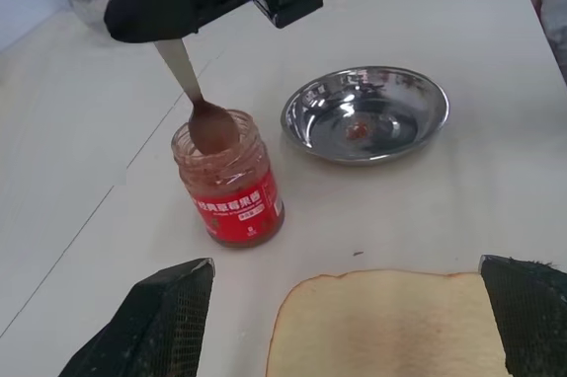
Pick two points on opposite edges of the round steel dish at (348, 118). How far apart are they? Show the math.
True size ≈ 13.9 cm
Opposite edges: (285, 131), (446, 99)
Size in pixels = √((446 - 285)² + (131 - 99)²) = 164 px
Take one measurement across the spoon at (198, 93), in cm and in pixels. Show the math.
True size ≈ 6.2 cm
Opposite edges: (178, 39), (221, 151)
Size in pixels = √((221 - 178)² + (151 - 39)²) = 120 px
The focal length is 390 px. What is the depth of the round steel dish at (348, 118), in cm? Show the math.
Depth = focal length · true size / size in pixels = 390 · 13.9 / 164 = 33.1 cm
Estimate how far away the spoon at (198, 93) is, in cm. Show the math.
Depth = focal length · true size / size in pixels = 390 · 6.2 / 120 = 20.1 cm
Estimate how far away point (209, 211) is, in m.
0.248
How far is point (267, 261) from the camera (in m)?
0.279
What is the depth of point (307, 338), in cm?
22.0
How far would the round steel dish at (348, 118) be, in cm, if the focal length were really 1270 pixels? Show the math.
Depth = focal length · true size / size in pixels = 1270 · 13.9 / 164 = 107.6 cm
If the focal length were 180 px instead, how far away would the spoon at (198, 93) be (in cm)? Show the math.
Depth = focal length · true size / size in pixels = 180 · 6.2 / 120 = 9.3 cm
